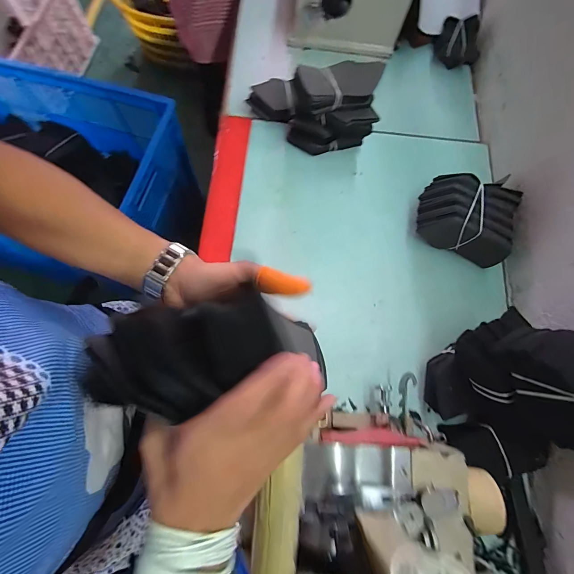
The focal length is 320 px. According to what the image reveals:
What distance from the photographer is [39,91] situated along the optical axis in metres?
1.049

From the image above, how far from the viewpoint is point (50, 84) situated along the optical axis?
3.360 feet

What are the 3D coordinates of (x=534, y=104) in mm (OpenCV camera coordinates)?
(465, -342, 593)

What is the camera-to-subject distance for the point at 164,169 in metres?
1.010

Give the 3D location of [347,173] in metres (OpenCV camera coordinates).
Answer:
(0.114, -0.215, 0.599)

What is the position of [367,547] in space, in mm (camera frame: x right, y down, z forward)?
(63, 203, 247)

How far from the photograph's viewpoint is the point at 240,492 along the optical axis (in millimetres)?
218

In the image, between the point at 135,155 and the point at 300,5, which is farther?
the point at 135,155

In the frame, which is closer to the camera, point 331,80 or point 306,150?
point 331,80

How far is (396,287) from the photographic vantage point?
21.60 inches

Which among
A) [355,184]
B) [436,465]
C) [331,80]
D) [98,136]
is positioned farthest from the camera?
[98,136]

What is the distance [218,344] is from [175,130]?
103.4 cm

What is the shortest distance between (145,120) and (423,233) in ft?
3.305

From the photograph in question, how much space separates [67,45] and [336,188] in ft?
5.731

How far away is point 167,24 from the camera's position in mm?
1369

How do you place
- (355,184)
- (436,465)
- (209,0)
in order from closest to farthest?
1. (436,465)
2. (355,184)
3. (209,0)

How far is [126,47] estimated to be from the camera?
62.67 inches

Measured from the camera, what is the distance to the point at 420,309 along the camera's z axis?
1.753 feet

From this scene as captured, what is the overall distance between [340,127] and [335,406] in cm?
47.5

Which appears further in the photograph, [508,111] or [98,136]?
[98,136]

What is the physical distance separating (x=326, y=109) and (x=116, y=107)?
875mm

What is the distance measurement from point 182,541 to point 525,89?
840mm

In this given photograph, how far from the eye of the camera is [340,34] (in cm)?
67.6
